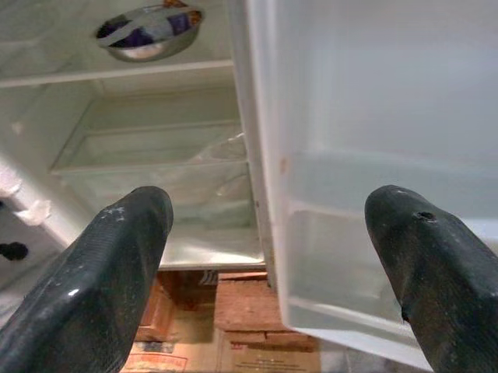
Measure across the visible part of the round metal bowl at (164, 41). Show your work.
Actual size ≈ 12.2 cm
Edge pixels: (115, 58), (197, 31)
Size in pixels = √((197 − 115)² + (58 − 31)²) = 86 px
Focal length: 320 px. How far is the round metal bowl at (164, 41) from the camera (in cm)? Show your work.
Distance from the camera = focal length × actual size / size in pixels = 320 × 12.2 / 86 = 45.4 cm
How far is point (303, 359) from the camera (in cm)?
77.6
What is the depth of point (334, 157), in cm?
31.9
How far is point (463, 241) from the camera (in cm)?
6.6
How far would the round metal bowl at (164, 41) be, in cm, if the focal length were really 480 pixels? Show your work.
Distance from the camera = focal length × actual size / size in pixels = 480 × 12.2 / 86 = 68.1 cm
